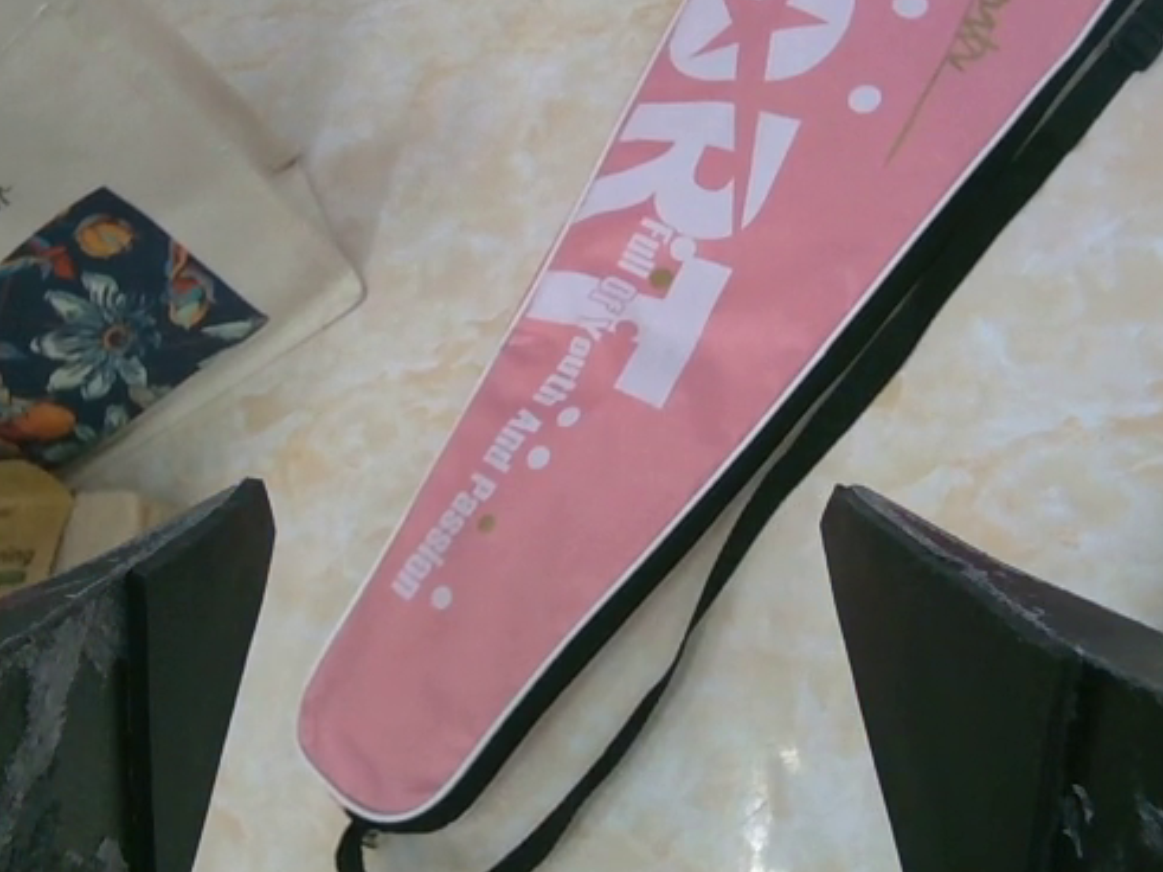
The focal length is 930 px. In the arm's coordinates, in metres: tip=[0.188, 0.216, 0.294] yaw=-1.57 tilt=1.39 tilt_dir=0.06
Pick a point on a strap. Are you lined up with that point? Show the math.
Strap: pixel (1126, 53)
Going straight down, the gripper lands at: (792, 744)
Offset right in the image: about 0.202 m
Offset up in the image: about 0.305 m
Image right, in the arm's axes = (cos(yaw), sin(yaw)) = (cos(-1.57), sin(-1.57)) = (0.001, -1.000)
Image up, in the arm's axes = (-sin(yaw), cos(yaw)) = (1.000, 0.001)
Move = offset right * image right + offset up * image up = 0.202 * (0.001, -1.000) + 0.305 * (1.000, 0.001) = (0.305, -0.202) m
New position = tip + move = (0.188, 0.216) + (0.305, -0.202) = (0.493, 0.014) m
Length of the move = sqrt(0.305^2 + (-0.202)^2) = 0.366 m
Lined up (within 0.02 m)? 0.366 >= 0.02, so no
